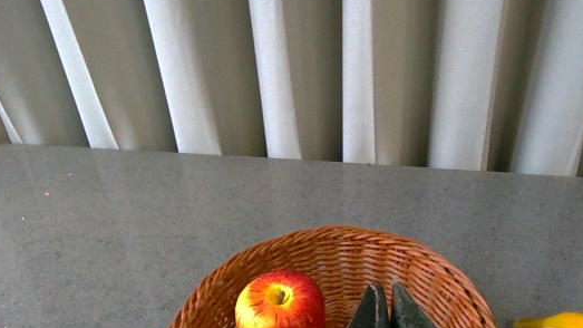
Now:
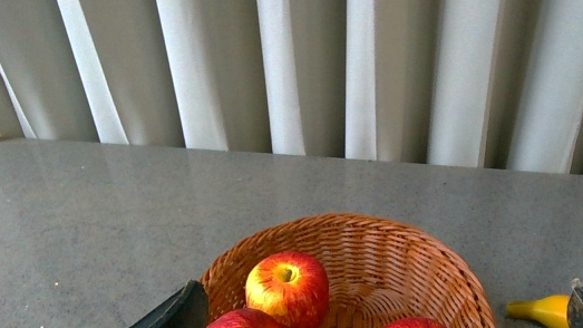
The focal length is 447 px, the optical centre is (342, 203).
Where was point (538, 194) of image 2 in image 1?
[544, 199]
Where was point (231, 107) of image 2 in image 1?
[223, 110]
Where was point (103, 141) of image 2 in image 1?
[92, 145]
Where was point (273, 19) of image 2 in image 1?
[265, 18]
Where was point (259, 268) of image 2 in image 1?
[249, 289]
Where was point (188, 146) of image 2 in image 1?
[180, 151]
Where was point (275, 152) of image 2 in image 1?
[270, 156]
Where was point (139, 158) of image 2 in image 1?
[129, 164]
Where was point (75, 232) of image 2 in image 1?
[59, 245]
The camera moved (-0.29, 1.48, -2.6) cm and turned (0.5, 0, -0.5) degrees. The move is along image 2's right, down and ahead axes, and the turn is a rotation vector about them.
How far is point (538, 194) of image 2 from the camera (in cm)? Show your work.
Match in image 1: (544, 199)
Lens distortion: small
Without the rotation = (544, 199) rotated by (-0.5, 0, 0.5) degrees = (544, 205)
Parallax in y = 205 - 194 = 11 px
Pixels from centre = 205 - 203 = 2 px
Depth = (focal length × move down - pixels from centre × move ahead) / parallax = (447 × 1.48 - 2 × (-2.6)) / 11 = (661.56 - (-5.2)) / 11 = 666.76 / 11 = 60.6 cm
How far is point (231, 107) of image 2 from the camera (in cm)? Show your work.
Match in image 1: (223, 110)
Lens distortion: small
Without the rotation = (223, 110) rotated by (-0.5, 0, 0.5) degrees = (224, 113)
Parallax in x = 224 - 231 = -7 px, too small to triangulate
Estimated depth ≈ 70.2 cm
